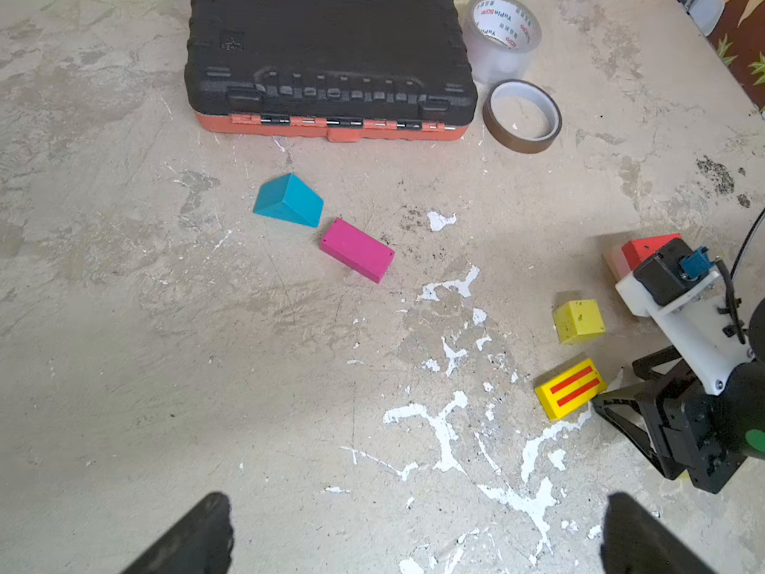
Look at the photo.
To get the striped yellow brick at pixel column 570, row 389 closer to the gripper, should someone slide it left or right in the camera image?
Left.
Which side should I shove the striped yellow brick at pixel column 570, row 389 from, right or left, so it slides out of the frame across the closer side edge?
Left.
